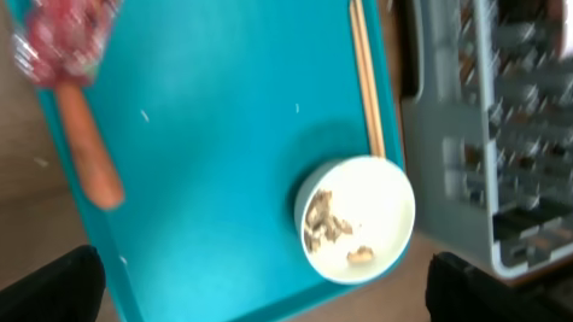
With respect to the fingers, the bowl at pixel (x=366, y=180) is located on the right.
The side offset from the fingertips to the teal tray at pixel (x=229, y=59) works out to 3 cm to the left.
Only counting the approach direction, the bowl at pixel (x=366, y=180) is forward of the fingertip plane by 26 cm.
